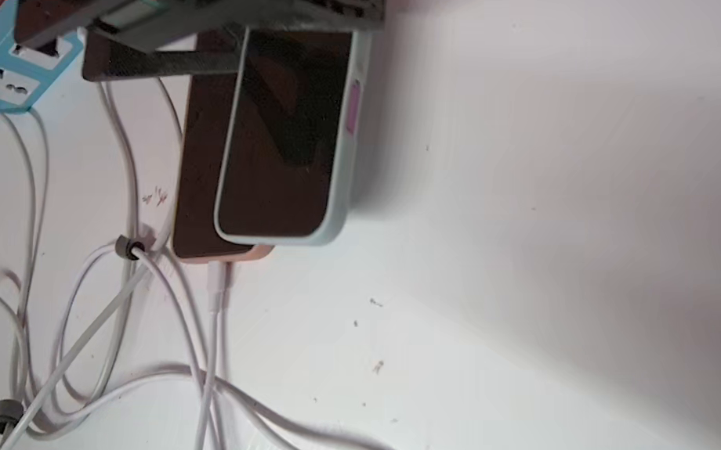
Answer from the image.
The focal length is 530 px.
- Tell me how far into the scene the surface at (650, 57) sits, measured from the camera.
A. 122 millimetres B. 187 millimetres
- B.
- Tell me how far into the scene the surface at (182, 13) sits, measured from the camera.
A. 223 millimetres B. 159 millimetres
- B.
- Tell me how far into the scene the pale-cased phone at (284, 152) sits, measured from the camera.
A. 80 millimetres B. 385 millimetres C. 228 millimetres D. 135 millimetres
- C.
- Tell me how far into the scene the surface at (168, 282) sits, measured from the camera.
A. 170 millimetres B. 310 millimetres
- B.
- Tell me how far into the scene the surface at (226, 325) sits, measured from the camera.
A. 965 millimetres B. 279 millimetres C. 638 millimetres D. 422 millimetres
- B.
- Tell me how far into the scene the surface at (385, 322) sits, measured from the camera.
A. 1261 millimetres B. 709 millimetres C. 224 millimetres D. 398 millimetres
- C.
